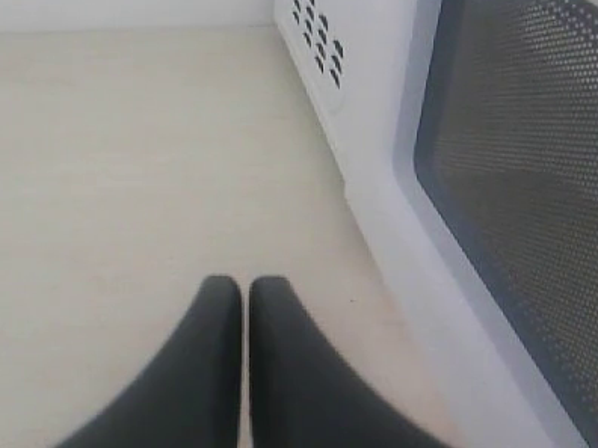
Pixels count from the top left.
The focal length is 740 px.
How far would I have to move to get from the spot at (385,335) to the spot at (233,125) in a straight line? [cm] 21.9 cm.
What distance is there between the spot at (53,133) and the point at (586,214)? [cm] 38.4 cm.
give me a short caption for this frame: A closed dark gripper over a pale surface, beside a white object with a grey mesh-like panel.
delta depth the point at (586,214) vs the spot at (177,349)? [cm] 14.3 cm.
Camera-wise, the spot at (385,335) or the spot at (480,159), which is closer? The spot at (480,159).
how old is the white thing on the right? Can't tell its age from a photo.
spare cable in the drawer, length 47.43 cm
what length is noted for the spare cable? The spare cable is noted as 47.43 cm long.
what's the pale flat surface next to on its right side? It's next to a white object with a dark grey perforated-looking panel.
